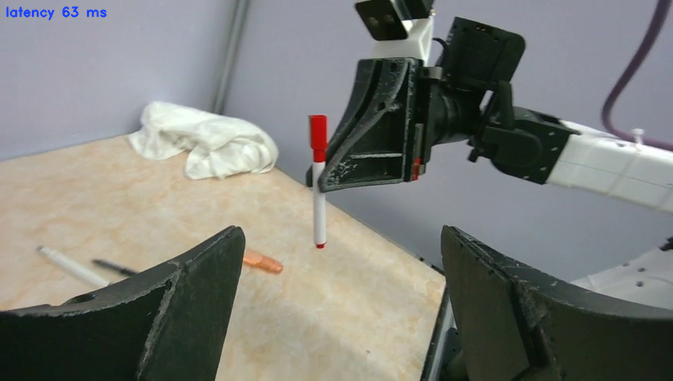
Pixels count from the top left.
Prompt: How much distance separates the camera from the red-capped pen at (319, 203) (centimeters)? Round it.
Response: 26 centimetres

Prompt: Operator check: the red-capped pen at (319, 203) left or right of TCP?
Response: Left

